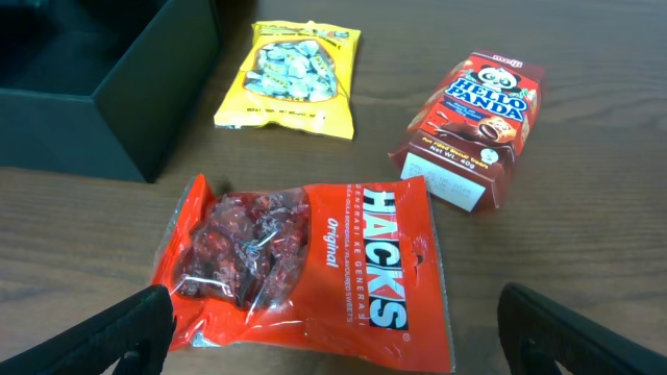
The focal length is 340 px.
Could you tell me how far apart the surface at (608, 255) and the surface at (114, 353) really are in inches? 10.9 inches
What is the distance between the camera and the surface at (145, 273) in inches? 8.2 inches
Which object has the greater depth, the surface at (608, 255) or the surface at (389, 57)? the surface at (389, 57)
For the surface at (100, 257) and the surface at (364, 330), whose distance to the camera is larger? the surface at (100, 257)
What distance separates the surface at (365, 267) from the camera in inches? 7.3 inches
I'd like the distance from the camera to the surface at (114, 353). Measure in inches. 2.9 inches
